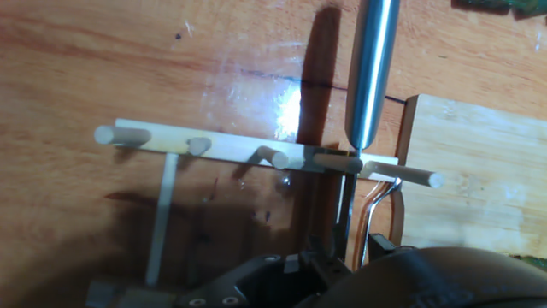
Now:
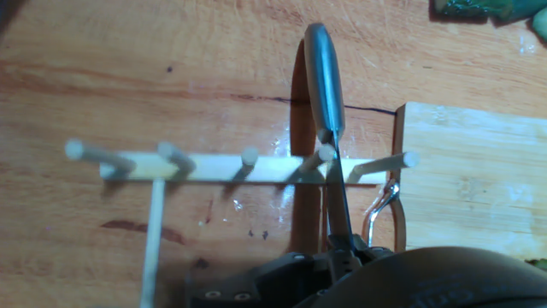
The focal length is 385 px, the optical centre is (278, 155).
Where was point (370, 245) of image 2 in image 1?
[368, 232]
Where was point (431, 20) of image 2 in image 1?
[452, 6]
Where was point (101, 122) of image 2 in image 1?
[104, 89]
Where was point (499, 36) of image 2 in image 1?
[517, 30]
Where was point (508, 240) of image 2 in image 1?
[496, 235]
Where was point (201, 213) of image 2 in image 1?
[206, 189]
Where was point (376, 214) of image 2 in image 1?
[376, 204]
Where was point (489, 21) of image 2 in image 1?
[510, 13]
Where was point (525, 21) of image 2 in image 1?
[544, 17]
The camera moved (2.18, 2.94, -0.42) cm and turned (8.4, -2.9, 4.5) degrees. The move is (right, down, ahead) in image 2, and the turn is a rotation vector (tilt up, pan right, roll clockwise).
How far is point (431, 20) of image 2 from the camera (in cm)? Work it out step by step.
Match in image 1: (452, 6)
Lens distortion: small
With the camera's turn undone = (452, 6) rotated by (-8.4, 2.9, -4.5) degrees = (457, 52)
Parallax in y = 52 - 20 = 32 px
Pixels from centre = 52 - 155 = -103 px
Depth = (focal length · move down - pixels from centre · move ahead) / parallax = (385 · 2.94 - (-103) · (-0.42)) / 32 = (1131.9 - 43.26) / 32 = 1088.64 / 32 = 34.0 cm
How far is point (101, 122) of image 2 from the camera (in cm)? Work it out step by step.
Match in image 1: (104, 89)
Lens distortion: small
With the camera's turn undone = (104, 89) rotated by (-8.4, 2.9, -4.5) degrees = (127, 159)
Parallax in y = 159 - 122 = 37 px
Pixels from centre = 159 - 155 = 4 px
Depth = (focal length · move down - pixels from centre · move ahead) / parallax = (385 · 2.94 - 4 · (-0.42)) / 37 = (1131.9 - (-1.68)) / 37 = 1133.58 / 37 = 30.6 cm
